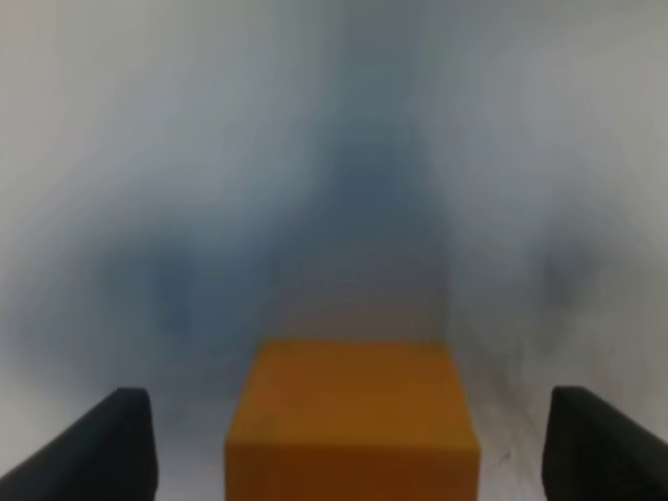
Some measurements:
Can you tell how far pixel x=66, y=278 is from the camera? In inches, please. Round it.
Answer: 6
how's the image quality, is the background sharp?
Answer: No, the background is very blurry and the whole image looks soft.
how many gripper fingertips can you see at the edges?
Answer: Two dark fingertips are visible, one at each bottom corner.
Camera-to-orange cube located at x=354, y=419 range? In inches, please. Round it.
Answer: 4
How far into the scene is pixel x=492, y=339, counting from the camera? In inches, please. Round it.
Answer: 6
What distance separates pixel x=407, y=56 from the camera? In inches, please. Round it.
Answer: 5
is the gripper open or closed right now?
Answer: Open
